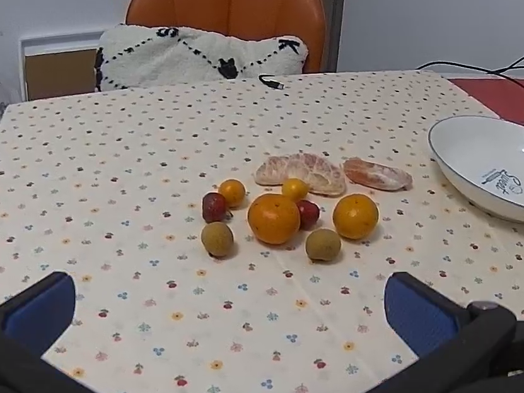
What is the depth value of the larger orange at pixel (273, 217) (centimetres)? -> 36.9 centimetres.
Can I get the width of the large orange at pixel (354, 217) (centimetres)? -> 3.9 centimetres.
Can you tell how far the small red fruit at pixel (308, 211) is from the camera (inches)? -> 15.6 inches.
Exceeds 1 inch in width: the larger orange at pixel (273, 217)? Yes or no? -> Yes.
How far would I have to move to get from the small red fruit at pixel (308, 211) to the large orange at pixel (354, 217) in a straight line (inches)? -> 1.6 inches.
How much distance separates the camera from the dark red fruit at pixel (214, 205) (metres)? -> 0.397 metres.
